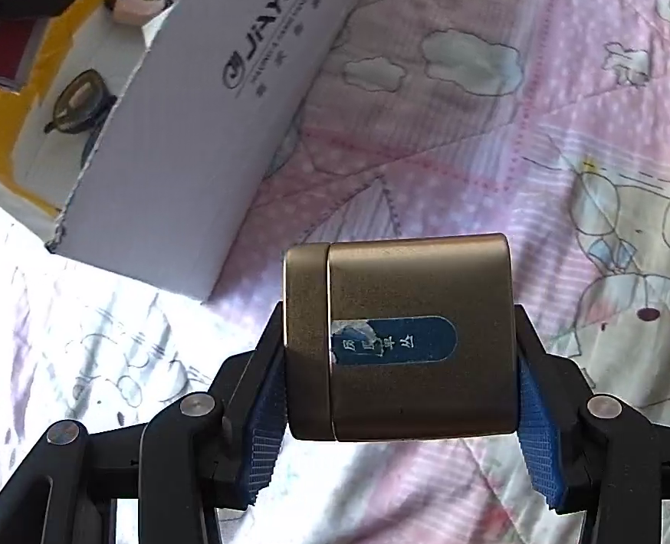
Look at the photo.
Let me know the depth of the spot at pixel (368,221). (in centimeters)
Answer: Approximately 24.9cm
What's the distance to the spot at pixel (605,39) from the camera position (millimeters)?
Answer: Approximately 233mm
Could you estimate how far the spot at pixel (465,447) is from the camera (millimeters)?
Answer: Approximately 213mm
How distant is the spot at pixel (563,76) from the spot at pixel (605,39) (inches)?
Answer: Approximately 1.8in
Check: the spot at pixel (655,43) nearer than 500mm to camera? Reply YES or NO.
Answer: YES
